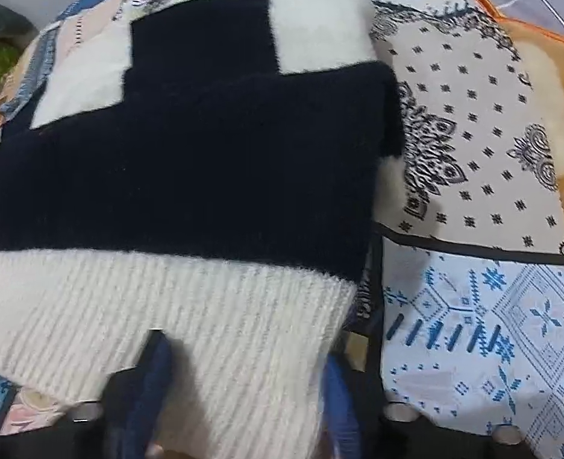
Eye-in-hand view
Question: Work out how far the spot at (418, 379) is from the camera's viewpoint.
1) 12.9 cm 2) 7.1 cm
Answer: 1) 12.9 cm

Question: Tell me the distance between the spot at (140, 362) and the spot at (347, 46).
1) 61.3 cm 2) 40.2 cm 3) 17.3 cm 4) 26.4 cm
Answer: 3) 17.3 cm

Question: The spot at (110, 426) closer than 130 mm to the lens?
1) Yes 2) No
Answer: 1) Yes

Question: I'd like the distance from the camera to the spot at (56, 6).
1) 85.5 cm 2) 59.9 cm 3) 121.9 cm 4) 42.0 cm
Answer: 3) 121.9 cm

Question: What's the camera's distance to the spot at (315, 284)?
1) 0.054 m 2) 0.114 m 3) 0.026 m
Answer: 2) 0.114 m

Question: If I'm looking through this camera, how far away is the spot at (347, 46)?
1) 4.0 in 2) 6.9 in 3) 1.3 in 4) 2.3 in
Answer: 2) 6.9 in

